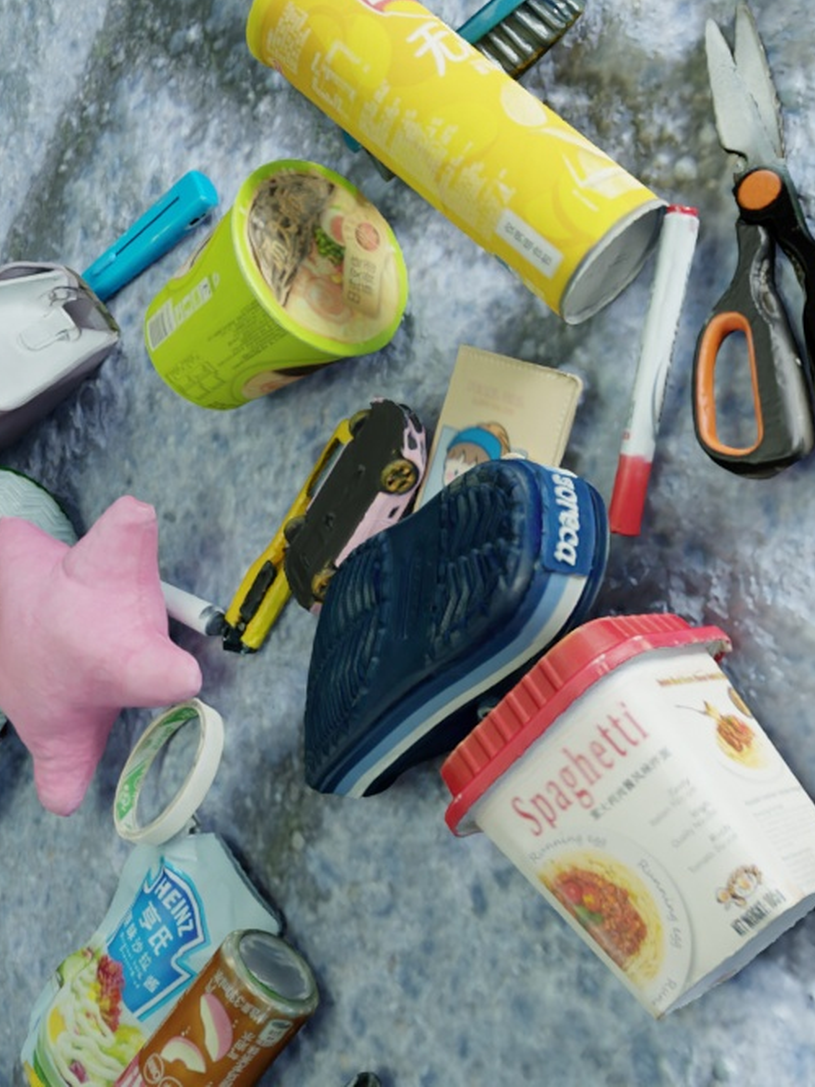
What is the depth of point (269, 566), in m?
0.817
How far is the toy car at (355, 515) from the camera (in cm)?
77.2
